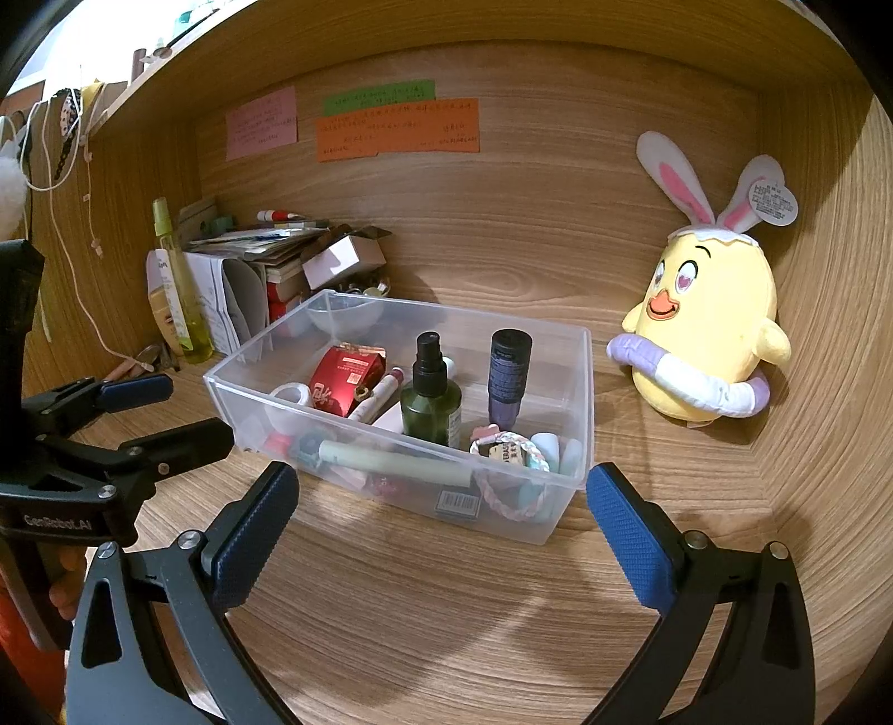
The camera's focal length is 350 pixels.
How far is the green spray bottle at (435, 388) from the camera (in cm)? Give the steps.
True size ≈ 3.7 cm
Opposite edges: (404, 387), (460, 390)
Size in the image = sqrt((460 - 404)^2 + (390 - 387)^2) = 56 px
Distance from the camera = focal length * true size / size in the image = 350 * 3.7 / 56 = 23.1 cm
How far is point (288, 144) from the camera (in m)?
0.359
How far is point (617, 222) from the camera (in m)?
0.310
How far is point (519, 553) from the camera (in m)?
0.186
